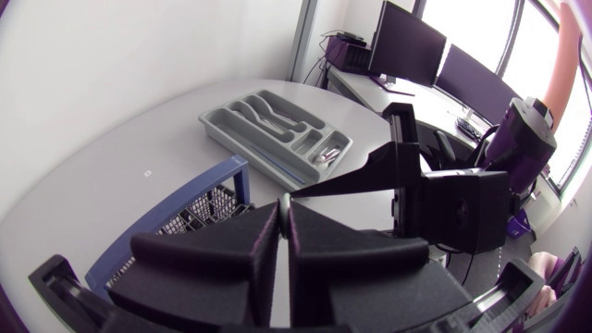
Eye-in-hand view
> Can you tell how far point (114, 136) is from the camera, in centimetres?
The estimated depth of point (114, 136) from the camera is 47.3 centimetres.
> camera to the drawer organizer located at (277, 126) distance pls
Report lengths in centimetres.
The distance between the lens and the drawer organizer located at (277, 126) is 64.3 centimetres.
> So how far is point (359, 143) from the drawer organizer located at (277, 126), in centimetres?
distance from point (359, 143) to the drawer organizer located at (277, 126) is roughly 27.4 centimetres
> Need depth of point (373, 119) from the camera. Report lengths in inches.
Seen from the camera, point (373, 119) lies at a depth of 32.6 inches.
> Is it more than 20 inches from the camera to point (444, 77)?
Yes.
